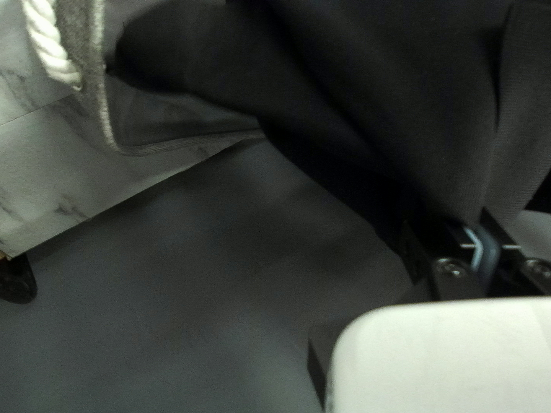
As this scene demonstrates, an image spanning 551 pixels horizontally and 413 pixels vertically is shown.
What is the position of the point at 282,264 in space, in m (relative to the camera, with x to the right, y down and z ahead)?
(0.008, 0.069, 0.484)

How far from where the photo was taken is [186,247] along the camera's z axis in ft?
1.681

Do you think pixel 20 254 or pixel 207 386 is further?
pixel 20 254

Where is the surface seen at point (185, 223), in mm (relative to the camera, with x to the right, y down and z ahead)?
(-118, 23, 532)

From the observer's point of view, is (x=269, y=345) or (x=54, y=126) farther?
(x=269, y=345)

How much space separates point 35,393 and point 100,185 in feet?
0.777

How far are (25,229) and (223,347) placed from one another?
0.254m

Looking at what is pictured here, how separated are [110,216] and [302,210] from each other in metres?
0.261

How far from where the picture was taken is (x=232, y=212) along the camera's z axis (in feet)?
1.744

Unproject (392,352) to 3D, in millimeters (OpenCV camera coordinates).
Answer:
(21, 26, 71)

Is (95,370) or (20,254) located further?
(20,254)

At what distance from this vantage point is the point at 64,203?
1.485 ft

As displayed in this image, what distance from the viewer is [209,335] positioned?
0.449m

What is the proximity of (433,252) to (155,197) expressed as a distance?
48.6 cm

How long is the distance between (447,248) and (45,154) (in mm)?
403

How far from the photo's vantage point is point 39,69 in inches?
13.84

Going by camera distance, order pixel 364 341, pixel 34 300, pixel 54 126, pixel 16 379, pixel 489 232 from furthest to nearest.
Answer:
pixel 34 300, pixel 16 379, pixel 54 126, pixel 489 232, pixel 364 341

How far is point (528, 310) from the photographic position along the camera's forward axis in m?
0.077

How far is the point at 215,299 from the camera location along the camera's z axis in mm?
470

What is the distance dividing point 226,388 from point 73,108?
1.043ft

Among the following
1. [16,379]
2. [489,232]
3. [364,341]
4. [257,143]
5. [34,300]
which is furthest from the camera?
[257,143]

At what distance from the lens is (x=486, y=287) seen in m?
0.119

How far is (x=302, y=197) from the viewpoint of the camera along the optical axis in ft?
1.746
